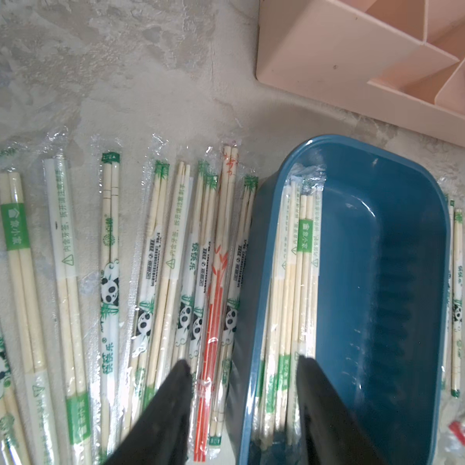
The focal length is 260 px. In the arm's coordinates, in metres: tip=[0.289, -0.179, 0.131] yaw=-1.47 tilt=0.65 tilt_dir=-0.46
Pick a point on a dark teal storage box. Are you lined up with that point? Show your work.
Dark teal storage box: pixel (386, 220)
Going straight down, the gripper lands at: (194, 308)
Gap right in the image: about 0.183 m
Gap up in the image: about 0.067 m
Image right, in the arm's axes = (cos(yaw), sin(yaw)) = (cos(-1.47), sin(-1.47)) = (0.101, -0.995)
Image up, in the arm's axes = (-sin(yaw), cos(yaw)) = (0.995, 0.101)
Move = gap right * image right + gap up * image up = 0.183 * (0.101, -0.995) + 0.067 * (0.995, 0.101) = (0.085, -0.175) m
New position = tip + move = (0.289, -0.179) + (0.085, -0.175) = (0.374, -0.354) m
Distance to move = sqrt(0.085^2 + (-0.175)^2) = 0.195 m
Lined up (within 0.02 m)? 0.195 >= 0.02, so no
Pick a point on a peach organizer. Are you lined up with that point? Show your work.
Peach organizer: pixel (443, 80)
Going straight down, the gripper lands at: (194, 308)
Gap right in the image: about 0.203 m
Gap up in the image: about 0.178 m
Image right, in the arm's axes = (cos(yaw), sin(yaw)) = (cos(-1.47), sin(-1.47)) = (0.101, -0.995)
Image up, in the arm's axes = (-sin(yaw), cos(yaw)) = (0.995, 0.101)
Move = gap right * image right + gap up * image up = 0.203 * (0.101, -0.995) + 0.178 * (0.995, 0.101) = (0.198, -0.184) m
New position = tip + move = (0.289, -0.179) + (0.198, -0.184) = (0.487, -0.363) m
Distance to move = sqrt(0.198^2 + (-0.184)^2) = 0.270 m
Lined up (within 0.02 m)? 0.270 >= 0.02, so no
